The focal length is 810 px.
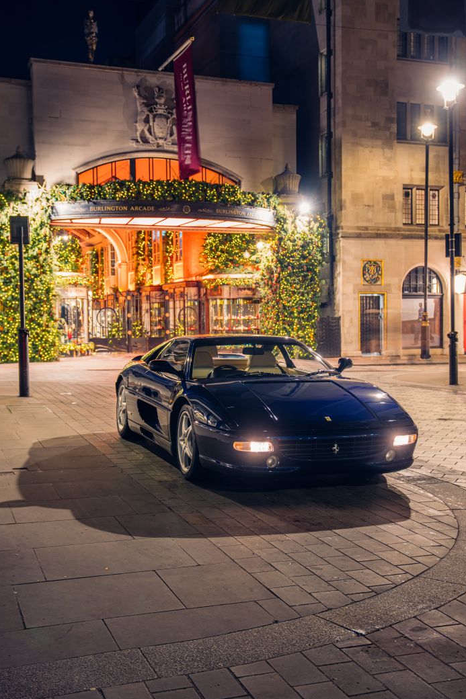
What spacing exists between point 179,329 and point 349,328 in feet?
26.1

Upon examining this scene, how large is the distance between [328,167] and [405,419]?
25.1 metres

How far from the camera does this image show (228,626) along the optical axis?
424cm

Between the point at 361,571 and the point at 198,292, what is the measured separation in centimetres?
3049

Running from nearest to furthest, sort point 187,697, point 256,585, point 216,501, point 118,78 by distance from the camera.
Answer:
point 187,697 < point 256,585 < point 216,501 < point 118,78

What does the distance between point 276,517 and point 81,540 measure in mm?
1588

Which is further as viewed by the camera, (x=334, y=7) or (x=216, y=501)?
(x=334, y=7)

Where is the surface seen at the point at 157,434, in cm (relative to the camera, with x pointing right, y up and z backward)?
(-81, -91, -863)

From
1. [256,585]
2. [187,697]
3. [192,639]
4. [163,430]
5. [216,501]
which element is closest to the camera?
[187,697]

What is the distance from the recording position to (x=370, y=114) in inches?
1215

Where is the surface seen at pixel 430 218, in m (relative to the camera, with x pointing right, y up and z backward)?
(7.82, 5.20, -32.02)

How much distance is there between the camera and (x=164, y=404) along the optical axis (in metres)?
8.28

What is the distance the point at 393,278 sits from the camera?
31396mm

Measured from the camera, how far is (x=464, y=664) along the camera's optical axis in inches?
149

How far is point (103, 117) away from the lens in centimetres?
2798

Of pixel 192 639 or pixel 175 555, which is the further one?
pixel 175 555

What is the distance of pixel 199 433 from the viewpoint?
7202mm

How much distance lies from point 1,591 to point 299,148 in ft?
101

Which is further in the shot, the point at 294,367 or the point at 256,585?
the point at 294,367

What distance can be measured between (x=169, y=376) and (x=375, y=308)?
2366 cm

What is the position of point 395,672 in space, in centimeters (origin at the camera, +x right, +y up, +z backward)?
(74, -148, -369)

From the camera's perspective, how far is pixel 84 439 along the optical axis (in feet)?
34.1

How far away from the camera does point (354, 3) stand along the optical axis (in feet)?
98.9
